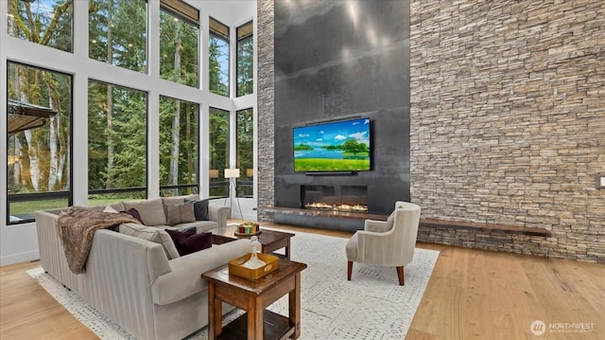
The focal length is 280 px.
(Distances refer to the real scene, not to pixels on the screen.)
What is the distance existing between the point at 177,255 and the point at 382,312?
1765 mm

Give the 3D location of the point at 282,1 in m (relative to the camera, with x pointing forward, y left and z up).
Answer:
(6.64, 0.48, 3.94)

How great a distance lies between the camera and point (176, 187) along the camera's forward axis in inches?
255

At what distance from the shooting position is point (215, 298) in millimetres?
1919

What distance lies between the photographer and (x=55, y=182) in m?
4.54

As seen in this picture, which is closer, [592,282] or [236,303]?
[236,303]

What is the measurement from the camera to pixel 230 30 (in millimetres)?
7684

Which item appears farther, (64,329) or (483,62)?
(483,62)

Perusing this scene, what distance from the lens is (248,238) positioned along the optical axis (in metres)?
3.39

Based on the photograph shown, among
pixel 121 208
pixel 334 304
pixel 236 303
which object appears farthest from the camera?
pixel 121 208

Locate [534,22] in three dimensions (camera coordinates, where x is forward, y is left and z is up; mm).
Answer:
(4066, -3328, 2115)

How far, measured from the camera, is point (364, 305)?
258 cm

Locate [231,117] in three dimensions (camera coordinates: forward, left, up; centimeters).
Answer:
(769, 193, 141)

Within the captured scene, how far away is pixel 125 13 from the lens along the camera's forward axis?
5.59 metres

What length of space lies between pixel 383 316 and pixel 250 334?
1.24m

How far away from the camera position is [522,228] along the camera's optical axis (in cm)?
399

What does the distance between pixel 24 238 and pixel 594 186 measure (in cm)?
790

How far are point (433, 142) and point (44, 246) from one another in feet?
18.2

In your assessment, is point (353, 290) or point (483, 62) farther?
point (483, 62)

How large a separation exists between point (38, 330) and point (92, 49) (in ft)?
15.4

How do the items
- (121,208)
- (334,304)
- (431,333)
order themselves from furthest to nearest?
(121,208) > (334,304) > (431,333)

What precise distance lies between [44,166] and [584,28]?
26.3ft

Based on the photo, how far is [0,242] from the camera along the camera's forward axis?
3895mm
